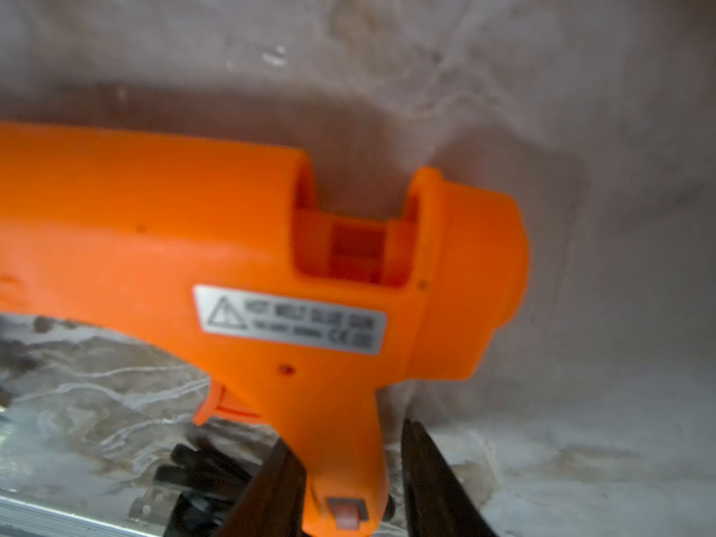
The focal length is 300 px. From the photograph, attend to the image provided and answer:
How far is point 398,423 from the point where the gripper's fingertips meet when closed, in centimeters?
1.4

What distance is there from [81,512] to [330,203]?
24.4cm

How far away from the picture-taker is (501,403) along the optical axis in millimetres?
89

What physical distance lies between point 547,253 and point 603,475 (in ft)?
0.314

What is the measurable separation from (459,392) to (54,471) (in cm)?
19.5

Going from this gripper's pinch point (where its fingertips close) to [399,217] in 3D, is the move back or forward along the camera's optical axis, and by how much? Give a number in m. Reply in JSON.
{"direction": "back", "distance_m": 0.035}

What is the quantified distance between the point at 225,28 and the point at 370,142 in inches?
1.07

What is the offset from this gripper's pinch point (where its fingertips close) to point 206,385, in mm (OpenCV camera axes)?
(-49, -15, 1)

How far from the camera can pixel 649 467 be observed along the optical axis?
3.99 inches

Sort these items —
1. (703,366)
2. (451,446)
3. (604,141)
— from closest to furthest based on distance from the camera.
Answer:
(604,141) < (703,366) < (451,446)

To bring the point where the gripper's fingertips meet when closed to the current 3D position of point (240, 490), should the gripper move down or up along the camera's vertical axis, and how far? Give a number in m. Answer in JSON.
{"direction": "down", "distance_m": 0.030}

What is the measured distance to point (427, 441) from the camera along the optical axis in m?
0.082

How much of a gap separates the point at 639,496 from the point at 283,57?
0.564ft

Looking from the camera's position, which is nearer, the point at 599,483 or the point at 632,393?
the point at 632,393

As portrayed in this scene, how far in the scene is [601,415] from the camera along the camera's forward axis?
3.50 inches

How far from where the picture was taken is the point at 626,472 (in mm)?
104

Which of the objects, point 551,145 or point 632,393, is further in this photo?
point 632,393

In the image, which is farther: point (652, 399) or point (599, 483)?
point (599, 483)

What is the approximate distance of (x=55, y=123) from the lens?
55 mm

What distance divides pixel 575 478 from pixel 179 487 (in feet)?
0.476

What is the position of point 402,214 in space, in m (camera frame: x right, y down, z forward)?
(0.008, -0.010, 0.058)

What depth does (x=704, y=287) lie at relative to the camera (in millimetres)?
63

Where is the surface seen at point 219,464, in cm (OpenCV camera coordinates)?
(-5.4, 7.1, 11.7)

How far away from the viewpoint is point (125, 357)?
3.60 inches

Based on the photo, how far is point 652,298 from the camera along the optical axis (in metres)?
0.066

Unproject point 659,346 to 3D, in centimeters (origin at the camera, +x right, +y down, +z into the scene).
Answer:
(7.2, 1.7, 7.3)

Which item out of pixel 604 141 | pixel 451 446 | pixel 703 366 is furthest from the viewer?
pixel 451 446
